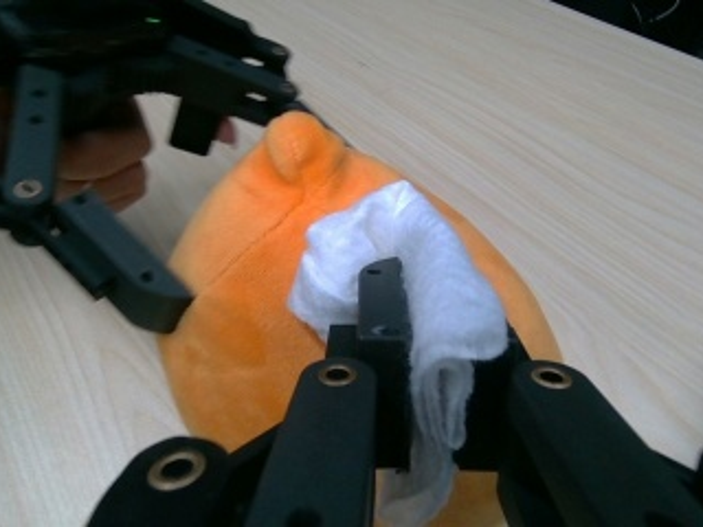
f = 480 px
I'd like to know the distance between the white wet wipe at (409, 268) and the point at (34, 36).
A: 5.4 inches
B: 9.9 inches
A
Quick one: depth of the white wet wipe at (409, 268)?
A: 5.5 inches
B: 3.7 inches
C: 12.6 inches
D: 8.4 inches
B
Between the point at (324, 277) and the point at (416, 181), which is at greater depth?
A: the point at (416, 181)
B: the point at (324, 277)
A
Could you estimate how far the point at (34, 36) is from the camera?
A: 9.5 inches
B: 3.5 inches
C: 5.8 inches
C
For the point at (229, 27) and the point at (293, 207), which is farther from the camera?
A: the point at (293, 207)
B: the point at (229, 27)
B
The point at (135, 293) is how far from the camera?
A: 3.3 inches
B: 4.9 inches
B
